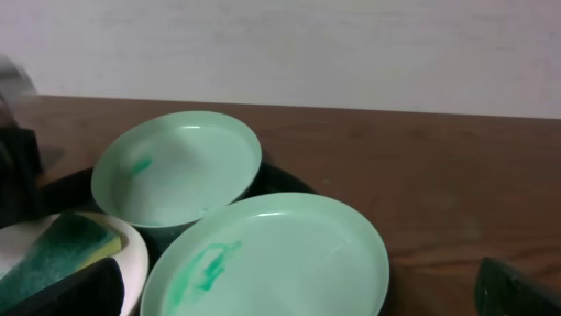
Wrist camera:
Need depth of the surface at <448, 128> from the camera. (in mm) It's roughly 518mm from the lens.
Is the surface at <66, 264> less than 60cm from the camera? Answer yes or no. yes
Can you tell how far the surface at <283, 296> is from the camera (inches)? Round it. Close to 11in.
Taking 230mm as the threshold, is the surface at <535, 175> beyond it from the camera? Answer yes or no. yes
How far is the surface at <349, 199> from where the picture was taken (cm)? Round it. That's 39cm.
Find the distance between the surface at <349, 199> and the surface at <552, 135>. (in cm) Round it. Best guess: 33cm.
